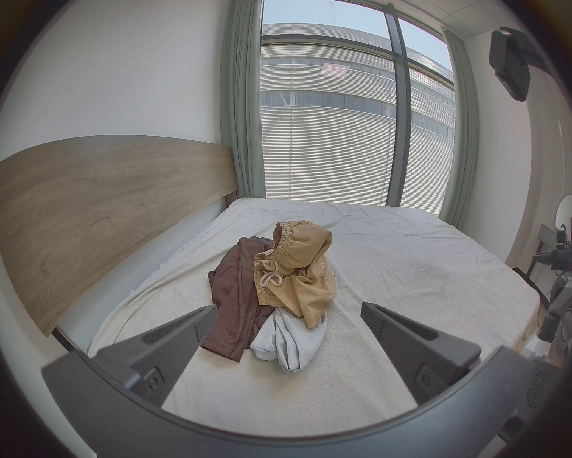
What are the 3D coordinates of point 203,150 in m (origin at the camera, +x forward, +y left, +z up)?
(0.811, 0.504, 0.484)

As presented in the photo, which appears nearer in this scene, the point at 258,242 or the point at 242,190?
the point at 258,242

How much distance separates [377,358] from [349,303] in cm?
16.8

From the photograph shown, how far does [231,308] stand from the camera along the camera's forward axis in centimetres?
33.4

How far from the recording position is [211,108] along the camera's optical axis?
931 mm

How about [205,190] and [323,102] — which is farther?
[323,102]

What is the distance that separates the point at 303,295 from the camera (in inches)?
13.27

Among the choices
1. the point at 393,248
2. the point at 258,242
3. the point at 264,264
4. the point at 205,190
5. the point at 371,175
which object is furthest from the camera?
the point at 371,175

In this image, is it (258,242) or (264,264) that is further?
(258,242)

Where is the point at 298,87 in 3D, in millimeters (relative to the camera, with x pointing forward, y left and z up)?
(1134, -115, 1347)

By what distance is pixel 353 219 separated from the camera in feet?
3.209

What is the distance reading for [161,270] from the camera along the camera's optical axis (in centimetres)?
44.9

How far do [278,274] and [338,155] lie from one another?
55.59 inches

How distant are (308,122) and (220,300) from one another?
60.90 inches

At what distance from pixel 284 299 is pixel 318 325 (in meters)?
0.102

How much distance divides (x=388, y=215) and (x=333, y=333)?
111.2 centimetres

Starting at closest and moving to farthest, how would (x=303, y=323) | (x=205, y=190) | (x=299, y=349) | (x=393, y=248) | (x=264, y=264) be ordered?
(x=299, y=349)
(x=303, y=323)
(x=264, y=264)
(x=393, y=248)
(x=205, y=190)

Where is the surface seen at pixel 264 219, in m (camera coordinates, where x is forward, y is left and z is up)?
(0.931, 0.131, 0.063)

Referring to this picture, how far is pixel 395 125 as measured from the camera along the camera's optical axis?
1197 mm

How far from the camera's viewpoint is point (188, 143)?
0.671 meters

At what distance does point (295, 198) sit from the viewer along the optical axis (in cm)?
154.4

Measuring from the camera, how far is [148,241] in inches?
17.95

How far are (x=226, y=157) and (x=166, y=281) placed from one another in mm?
1055
